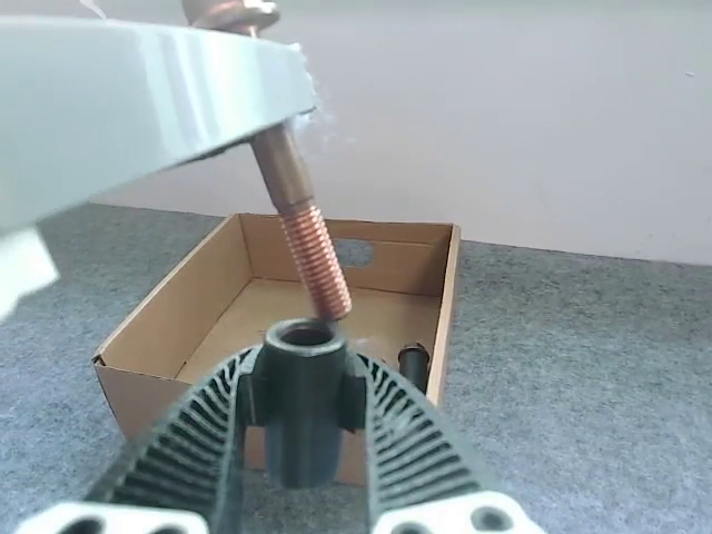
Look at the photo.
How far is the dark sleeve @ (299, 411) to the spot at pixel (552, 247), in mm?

380

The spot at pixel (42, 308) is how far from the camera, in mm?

446

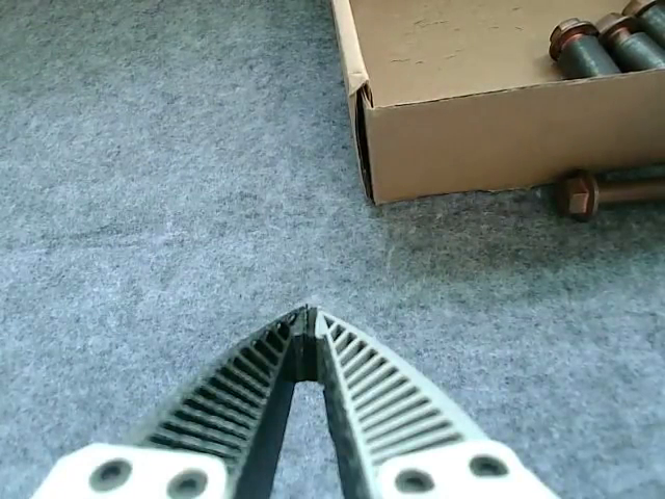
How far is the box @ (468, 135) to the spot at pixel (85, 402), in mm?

169

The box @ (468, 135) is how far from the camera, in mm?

158

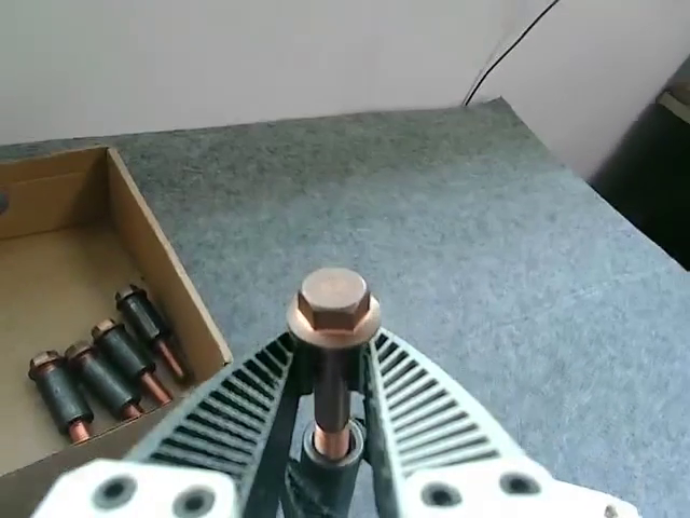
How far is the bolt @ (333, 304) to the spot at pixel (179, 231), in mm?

290

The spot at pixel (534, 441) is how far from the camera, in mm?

342

